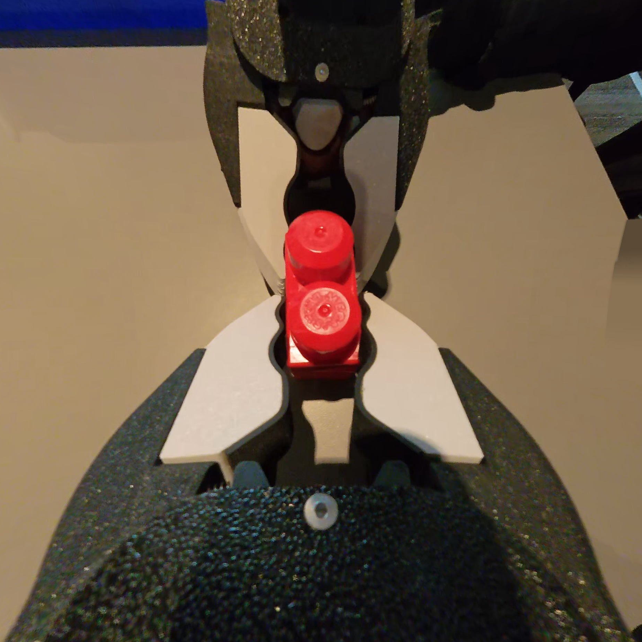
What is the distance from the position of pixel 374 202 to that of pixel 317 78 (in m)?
0.06

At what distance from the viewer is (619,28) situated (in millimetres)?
218

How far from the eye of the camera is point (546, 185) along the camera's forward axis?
21.5cm

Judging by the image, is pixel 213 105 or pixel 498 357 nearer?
pixel 213 105

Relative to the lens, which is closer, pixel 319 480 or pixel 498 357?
pixel 319 480

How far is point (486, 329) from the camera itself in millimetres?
178

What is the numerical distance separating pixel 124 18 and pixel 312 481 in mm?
407

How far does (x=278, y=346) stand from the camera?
0.333ft

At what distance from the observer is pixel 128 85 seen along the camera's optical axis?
9.37 inches

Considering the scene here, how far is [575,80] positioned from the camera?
266 millimetres

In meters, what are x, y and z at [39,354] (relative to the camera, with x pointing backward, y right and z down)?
(-0.167, -0.167, 0.020)

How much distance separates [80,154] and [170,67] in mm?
112

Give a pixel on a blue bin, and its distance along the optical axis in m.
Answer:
[100, 9], 0.244 m

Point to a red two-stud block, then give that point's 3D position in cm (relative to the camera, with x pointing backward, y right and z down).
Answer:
[322, 314], at (-9.8, 0.1, -0.2)

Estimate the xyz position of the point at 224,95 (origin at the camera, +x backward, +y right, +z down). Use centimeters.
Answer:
(-11.8, -4.0, -9.4)

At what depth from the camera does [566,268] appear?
19.3 centimetres

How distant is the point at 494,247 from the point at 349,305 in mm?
158

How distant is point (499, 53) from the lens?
226 mm

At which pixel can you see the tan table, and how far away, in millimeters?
(100, 224), 195 millimeters

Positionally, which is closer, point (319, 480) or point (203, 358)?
point (203, 358)
